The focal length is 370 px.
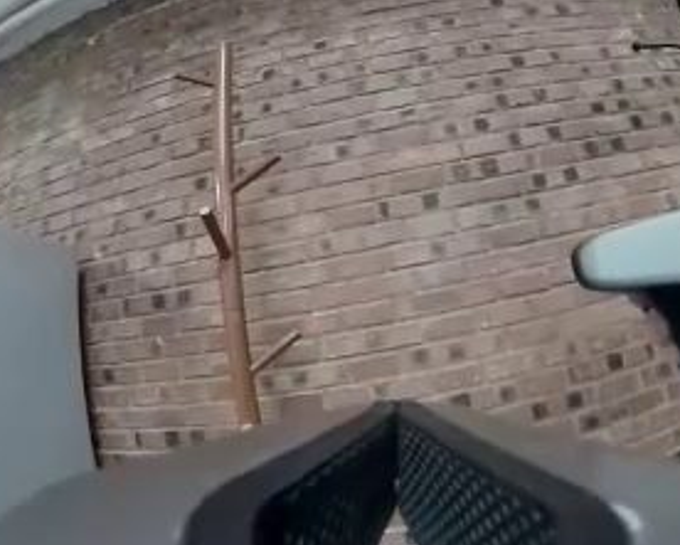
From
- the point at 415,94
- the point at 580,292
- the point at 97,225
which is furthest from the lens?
the point at 97,225

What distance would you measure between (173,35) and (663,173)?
1.576 m

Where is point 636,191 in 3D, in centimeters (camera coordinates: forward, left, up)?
(74.1, -74.8, 19.3)

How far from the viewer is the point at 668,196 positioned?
0.720 metres

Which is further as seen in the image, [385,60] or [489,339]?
[385,60]

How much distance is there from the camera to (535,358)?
0.754 meters

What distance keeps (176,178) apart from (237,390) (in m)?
0.702

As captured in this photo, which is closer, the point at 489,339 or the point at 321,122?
the point at 489,339

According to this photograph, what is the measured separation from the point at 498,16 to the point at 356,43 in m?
0.441

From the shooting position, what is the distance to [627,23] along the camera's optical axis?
2.585 ft

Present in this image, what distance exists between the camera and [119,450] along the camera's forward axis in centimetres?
93.8

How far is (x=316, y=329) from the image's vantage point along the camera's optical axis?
86.3cm

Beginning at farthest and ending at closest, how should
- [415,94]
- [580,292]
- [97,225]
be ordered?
1. [97,225]
2. [415,94]
3. [580,292]

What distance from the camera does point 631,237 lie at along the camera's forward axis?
11.8cm

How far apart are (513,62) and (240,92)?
783 millimetres

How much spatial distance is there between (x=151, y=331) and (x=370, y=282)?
0.591 meters

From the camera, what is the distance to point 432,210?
841 mm

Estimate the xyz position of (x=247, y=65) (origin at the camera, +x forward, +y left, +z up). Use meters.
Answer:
(1.000, 0.291, 0.604)

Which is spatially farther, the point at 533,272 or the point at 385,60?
the point at 385,60

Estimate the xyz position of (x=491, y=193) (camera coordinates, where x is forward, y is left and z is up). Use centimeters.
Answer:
(81.7, -35.9, 18.5)

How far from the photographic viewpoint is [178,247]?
96.3 centimetres

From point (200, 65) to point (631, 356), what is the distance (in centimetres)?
144.4

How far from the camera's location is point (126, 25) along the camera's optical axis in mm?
1147
